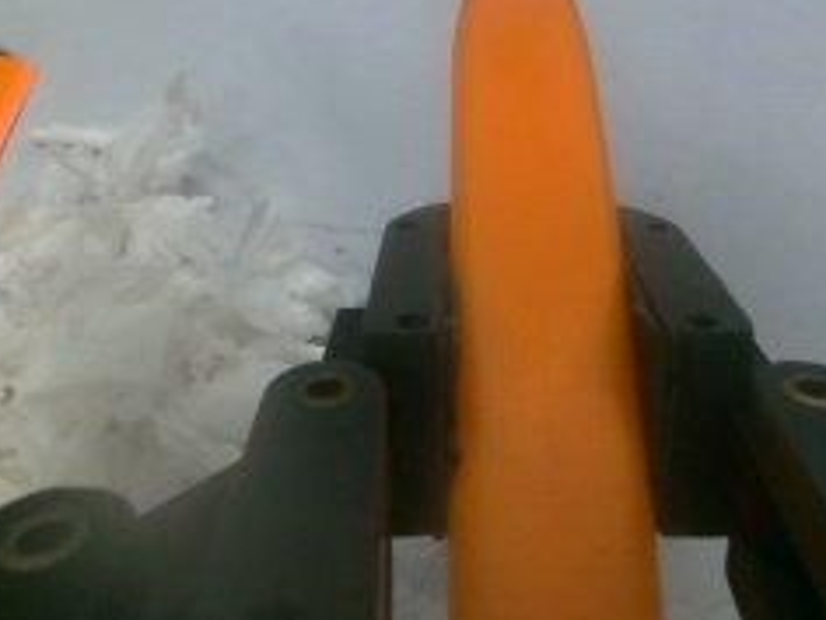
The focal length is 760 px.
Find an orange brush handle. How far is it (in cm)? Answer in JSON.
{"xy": [551, 509], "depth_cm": 7.6}
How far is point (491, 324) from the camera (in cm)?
8.8
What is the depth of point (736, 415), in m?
0.074
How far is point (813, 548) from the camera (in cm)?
5.5
